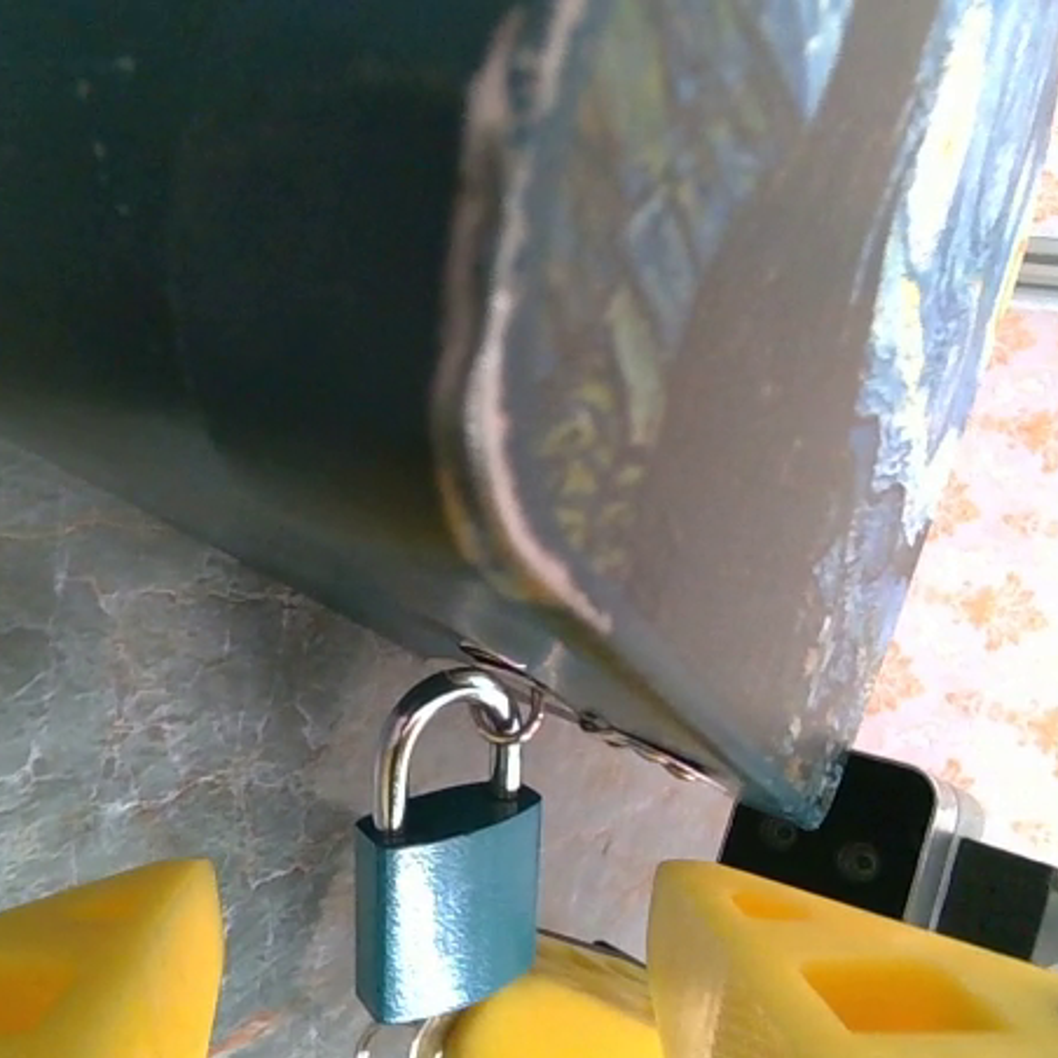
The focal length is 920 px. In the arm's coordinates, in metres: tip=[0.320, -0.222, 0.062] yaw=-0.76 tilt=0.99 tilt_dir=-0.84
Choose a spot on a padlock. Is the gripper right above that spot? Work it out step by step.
Padlock: pixel (448, 902)
Where the gripper would land: (104, 729)
Gap right in the picture ≈ 0.009 m
Gap up in the picture ≈ -0.011 m
Picture right, in the arm's axes = (cos(yaw), sin(yaw)) = (cos(-0.76), sin(-0.76)) = (0.725, -0.689)
Picture up, in the arm's axes = (-sin(yaw), cos(yaw)) = (0.689, 0.725)
Move = gap right · picture right + gap up · picture up = 0.009 · (0.725, -0.689) + (-0.011) · (0.689, 0.725) = (-0.001, -0.014) m
Goal = tip + move = (0.320, -0.222) + (-0.001, -0.014) = (0.319, -0.236) m
Length of the move = √((-0.001)² + (-0.014)²) = 0.014 m
Lined up (within 0.02 m)? 0.014 < 0.02, so yes
